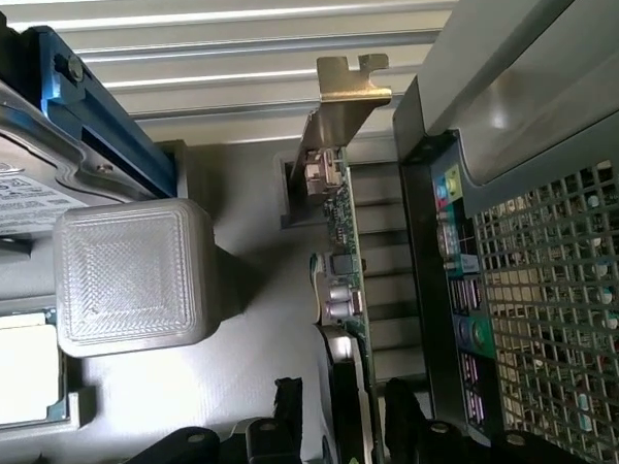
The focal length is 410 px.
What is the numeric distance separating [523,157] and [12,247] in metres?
0.230

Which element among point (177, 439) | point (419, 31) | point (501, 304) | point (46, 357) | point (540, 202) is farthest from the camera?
point (419, 31)

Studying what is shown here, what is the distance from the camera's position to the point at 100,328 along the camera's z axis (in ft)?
0.244

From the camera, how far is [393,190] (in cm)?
22.9

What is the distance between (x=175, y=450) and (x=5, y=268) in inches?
7.18

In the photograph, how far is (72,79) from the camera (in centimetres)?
9.9

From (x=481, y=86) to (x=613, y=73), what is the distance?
0.050 meters

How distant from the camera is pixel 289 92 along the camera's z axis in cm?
23.6

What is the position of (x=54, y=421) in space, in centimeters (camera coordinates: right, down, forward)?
(-12.2, 9.0, 19.0)

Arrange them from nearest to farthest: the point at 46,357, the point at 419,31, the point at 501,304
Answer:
the point at 501,304 < the point at 46,357 < the point at 419,31

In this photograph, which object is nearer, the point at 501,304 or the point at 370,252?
the point at 501,304

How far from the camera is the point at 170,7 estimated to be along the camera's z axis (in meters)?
0.242

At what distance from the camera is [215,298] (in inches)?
3.25

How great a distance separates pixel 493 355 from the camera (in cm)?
16.5

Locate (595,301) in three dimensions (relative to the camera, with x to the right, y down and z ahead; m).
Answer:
(0.077, 0.019, 0.107)

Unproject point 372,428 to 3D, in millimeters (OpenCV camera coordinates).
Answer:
(21, 65, 132)

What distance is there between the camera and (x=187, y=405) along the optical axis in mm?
204

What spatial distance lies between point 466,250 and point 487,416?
7.3cm

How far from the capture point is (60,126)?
96mm

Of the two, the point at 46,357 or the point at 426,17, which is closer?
the point at 46,357

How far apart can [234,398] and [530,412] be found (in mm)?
135

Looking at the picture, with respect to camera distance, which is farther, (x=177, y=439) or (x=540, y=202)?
(x=540, y=202)

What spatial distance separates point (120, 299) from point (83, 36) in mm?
228
